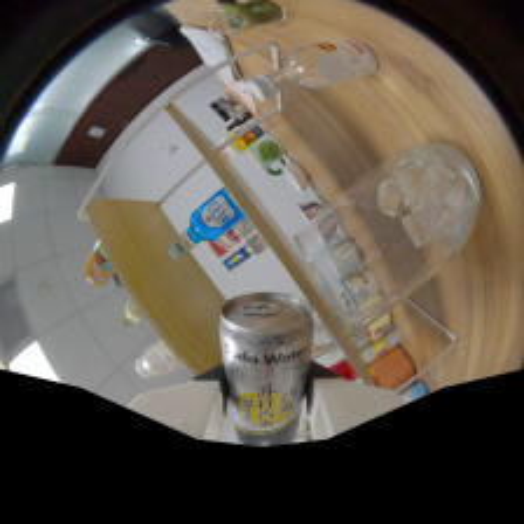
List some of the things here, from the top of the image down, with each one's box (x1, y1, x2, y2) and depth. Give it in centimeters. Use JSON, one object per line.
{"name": "blue bottle", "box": [168, 187, 246, 257], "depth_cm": 18.8}
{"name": "clear plastic bottle", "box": [136, 342, 182, 379], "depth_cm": 24.2}
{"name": "orange box", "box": [372, 344, 416, 391], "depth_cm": 55.5}
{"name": "red box", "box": [330, 360, 358, 381], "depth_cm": 23.4}

